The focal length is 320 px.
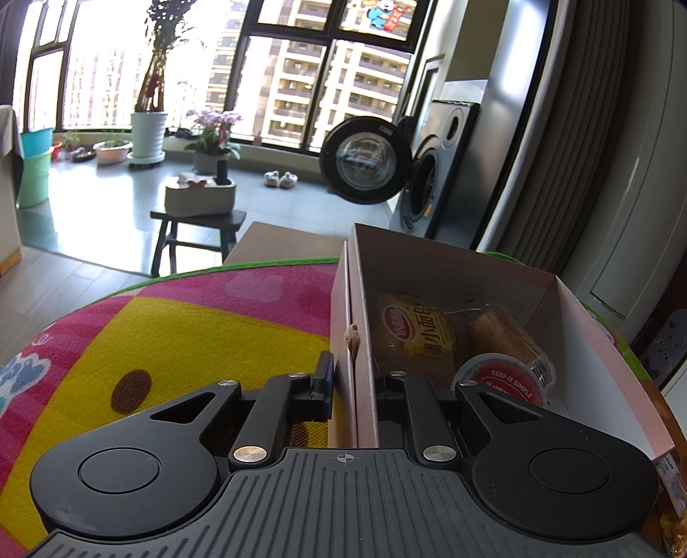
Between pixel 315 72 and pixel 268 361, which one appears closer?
pixel 268 361

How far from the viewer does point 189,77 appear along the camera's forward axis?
2.120m

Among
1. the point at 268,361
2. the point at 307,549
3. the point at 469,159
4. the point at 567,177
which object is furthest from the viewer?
the point at 469,159

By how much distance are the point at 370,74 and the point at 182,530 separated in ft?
9.183

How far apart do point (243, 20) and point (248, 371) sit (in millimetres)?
2850

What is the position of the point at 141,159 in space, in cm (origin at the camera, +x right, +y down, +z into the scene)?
(-149.0, -94.5, 187.1)

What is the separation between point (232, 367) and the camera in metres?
0.175

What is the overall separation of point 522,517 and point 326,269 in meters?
0.265

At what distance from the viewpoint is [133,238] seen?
3.807 ft

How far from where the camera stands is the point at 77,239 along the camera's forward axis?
3.429ft

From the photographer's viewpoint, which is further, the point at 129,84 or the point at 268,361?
the point at 129,84

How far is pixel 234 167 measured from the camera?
2303mm

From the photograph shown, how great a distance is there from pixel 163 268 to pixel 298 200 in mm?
1115

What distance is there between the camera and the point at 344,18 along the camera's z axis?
182.1cm

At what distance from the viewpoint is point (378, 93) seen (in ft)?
7.455

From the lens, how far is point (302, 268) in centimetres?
28.4

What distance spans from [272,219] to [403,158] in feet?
2.588

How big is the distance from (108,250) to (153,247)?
207mm

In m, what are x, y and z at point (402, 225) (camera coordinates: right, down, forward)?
(0.295, -0.321, 1.627)

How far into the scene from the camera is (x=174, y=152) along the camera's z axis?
7.228 ft

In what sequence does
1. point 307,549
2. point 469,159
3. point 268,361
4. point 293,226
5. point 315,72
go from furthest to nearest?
point 315,72 > point 293,226 > point 469,159 > point 268,361 > point 307,549

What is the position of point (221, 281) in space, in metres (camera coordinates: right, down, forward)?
(-0.097, -0.005, 0.241)

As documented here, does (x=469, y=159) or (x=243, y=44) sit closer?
(x=469, y=159)
